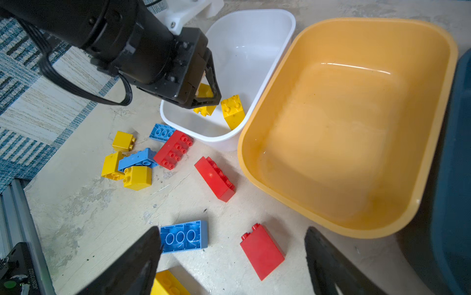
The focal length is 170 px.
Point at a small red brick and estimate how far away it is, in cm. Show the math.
Position in the image: (262, 251)
Edge pixels: (248, 259), (275, 241)
Size in the image = sqrt((275 - 248)^2 + (259 - 241)^2) = 32 px
Actual size: about 3.5 cm
Depth = focal length * actual size / size in the image = 170 * 3.5 / 32 = 18.6 cm
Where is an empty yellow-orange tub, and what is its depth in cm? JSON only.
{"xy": [356, 127], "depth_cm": 22.6}
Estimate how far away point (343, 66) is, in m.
0.264
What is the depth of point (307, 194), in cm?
21.3
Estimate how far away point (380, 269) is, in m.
0.167
